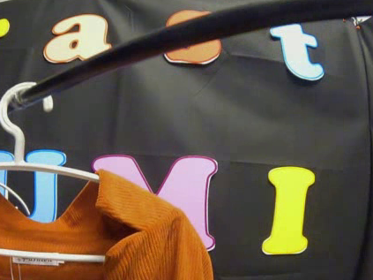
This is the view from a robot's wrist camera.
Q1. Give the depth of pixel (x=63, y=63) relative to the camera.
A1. 836 mm

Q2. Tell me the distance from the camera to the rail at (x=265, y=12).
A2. 128 mm

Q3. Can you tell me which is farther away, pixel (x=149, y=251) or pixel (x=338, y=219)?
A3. pixel (x=338, y=219)

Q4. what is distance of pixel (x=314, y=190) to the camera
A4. 832 mm

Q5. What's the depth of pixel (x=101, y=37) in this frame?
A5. 882 mm

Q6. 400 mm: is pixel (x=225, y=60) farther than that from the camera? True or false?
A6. true

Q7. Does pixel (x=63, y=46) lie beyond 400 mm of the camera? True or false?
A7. true

